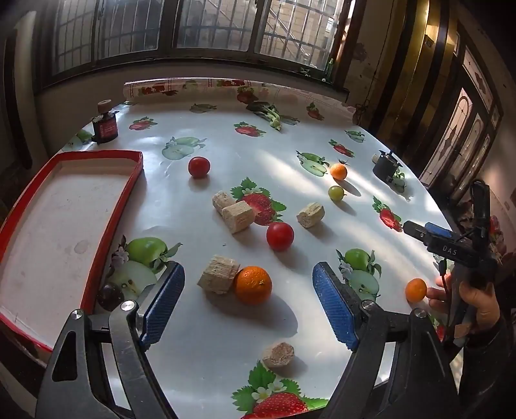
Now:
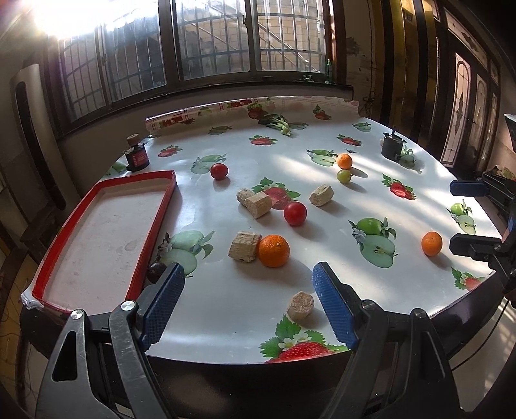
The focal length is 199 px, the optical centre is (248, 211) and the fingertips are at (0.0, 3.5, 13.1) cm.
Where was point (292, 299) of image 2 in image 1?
[271, 351]
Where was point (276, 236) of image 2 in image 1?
[258, 269]
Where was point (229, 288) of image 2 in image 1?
[197, 326]
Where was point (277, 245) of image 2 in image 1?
[260, 283]
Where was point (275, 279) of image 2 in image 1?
[250, 318]
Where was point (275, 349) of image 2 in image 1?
[248, 400]
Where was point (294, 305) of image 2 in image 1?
[273, 357]
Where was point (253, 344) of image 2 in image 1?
[224, 395]
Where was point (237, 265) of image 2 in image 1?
[207, 297]
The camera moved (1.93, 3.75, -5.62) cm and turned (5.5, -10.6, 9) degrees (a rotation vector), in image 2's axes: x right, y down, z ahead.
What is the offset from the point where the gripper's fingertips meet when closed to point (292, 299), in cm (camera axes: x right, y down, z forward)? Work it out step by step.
Match in image 1: (271, 351)
Lens distortion: too large to triangulate
Depth by eye ≈ 17.0 cm
Right of the camera ≈ 4.1 cm
Down from the camera ≈ 8.3 cm
Offset = (right, down, depth) − fingertips = (4.1, 8.3, 17.0) − (0.0, 3.5, 13.1) = (4.1, 4.8, 3.9) cm
Would closing now pinch that exact spot? no
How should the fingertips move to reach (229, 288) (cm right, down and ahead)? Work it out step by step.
Match in image 1: (197, 326)
Lens distortion: too large to triangulate
Depth by eye ≈ 20.5 cm
Right of the camera ≈ -2.0 cm
Down from the camera ≈ 8.4 cm
Offset = (right, down, depth) − fingertips = (-2.0, 8.4, 20.5) − (0.0, 3.5, 13.1) = (-2.0, 4.9, 7.4) cm
Would closing now pinch that exact spot? no
